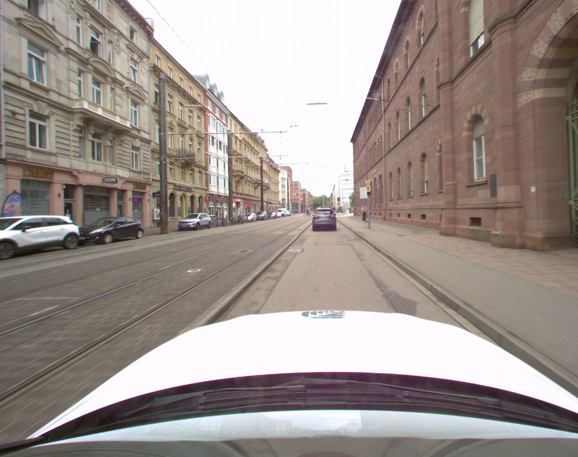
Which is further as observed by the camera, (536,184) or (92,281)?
(536,184)

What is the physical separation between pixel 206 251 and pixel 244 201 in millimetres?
45981

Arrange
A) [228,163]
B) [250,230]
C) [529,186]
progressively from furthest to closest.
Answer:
[228,163] > [250,230] > [529,186]

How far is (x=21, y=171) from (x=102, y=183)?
5.02 metres

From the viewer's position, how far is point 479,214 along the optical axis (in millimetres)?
9868

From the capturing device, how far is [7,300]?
5262 millimetres

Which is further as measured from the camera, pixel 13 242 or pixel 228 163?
pixel 228 163

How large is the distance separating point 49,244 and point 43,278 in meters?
7.24

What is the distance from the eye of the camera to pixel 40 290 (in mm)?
5924

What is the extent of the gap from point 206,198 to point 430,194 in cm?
2987

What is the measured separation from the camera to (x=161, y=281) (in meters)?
6.02

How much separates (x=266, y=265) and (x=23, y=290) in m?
4.80

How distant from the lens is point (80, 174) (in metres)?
19.4

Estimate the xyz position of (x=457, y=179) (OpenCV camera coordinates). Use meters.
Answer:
(7.95, -2.27, 11.68)

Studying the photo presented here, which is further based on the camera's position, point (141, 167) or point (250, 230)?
point (141, 167)

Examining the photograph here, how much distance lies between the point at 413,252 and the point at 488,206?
3.95 metres

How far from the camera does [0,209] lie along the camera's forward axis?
607 inches

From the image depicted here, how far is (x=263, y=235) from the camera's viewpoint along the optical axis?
53.4ft

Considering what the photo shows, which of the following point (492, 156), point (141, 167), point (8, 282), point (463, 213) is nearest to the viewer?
point (8, 282)

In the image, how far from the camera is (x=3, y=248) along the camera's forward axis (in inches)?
442

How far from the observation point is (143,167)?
85.1 ft

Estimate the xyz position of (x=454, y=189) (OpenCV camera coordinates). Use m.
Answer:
(7.90, -1.81, 11.81)

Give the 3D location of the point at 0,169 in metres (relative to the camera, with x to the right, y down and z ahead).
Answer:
(-14.46, -3.03, 15.28)
